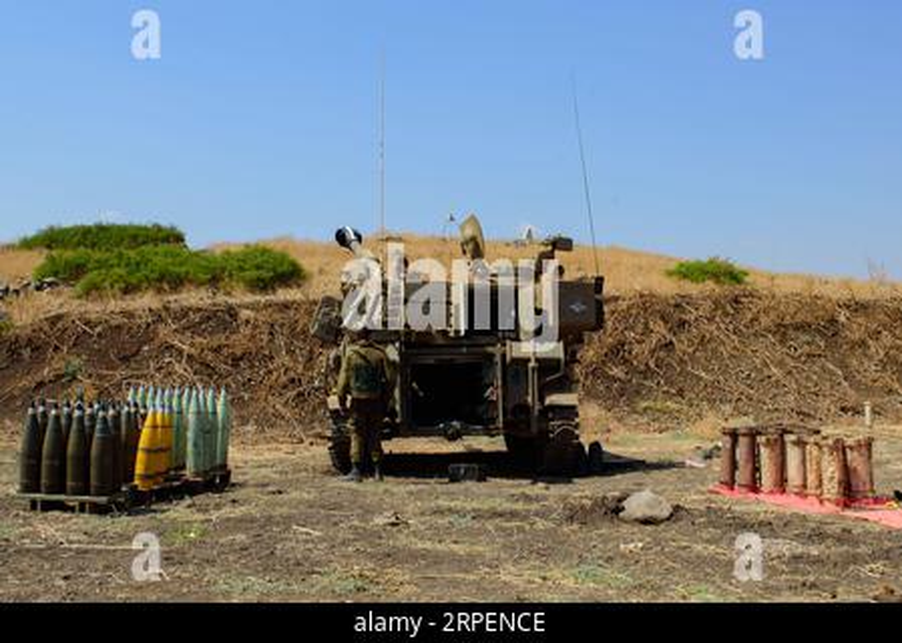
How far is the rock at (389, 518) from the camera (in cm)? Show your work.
Endpoints: (373, 521), (408, 521)
Actual span: about 31.1 cm
Apparent span = 408 - 373 = 35 px
Focal length: about 1160 px
Depth = focal length * actual span / apparent span = 1160 * 31.1 / 35 = 1030.7 cm
